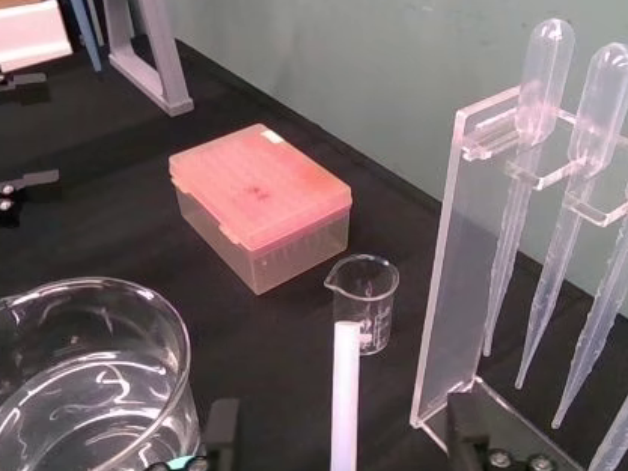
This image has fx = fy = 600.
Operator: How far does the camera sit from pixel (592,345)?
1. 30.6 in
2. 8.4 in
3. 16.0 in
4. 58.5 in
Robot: 2
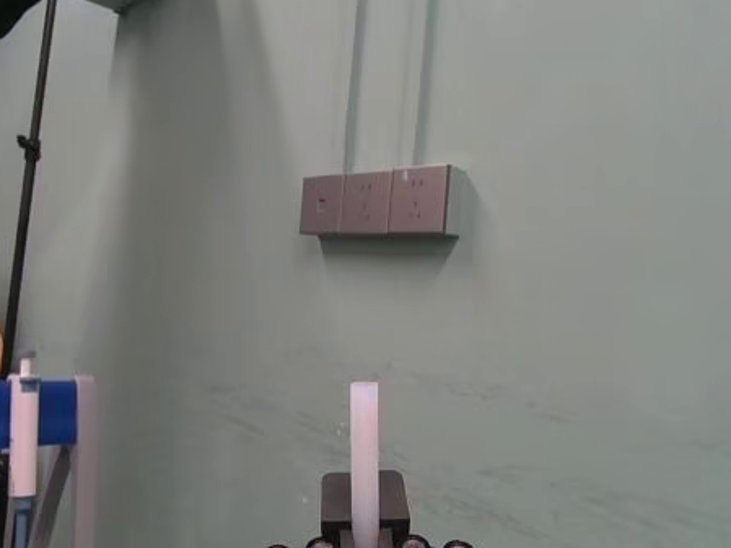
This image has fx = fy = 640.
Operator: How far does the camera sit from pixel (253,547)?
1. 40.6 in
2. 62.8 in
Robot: 1
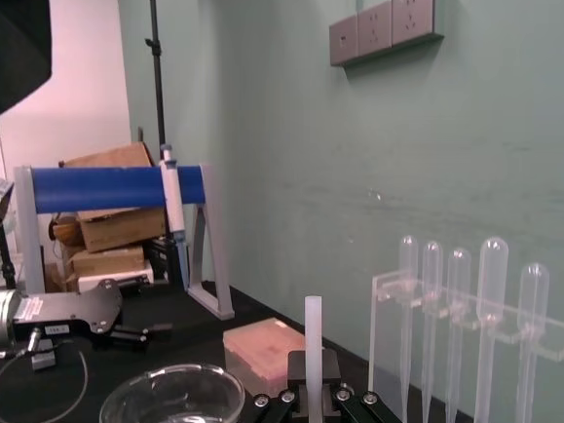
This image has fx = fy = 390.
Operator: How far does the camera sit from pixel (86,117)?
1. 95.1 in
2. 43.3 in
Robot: 1
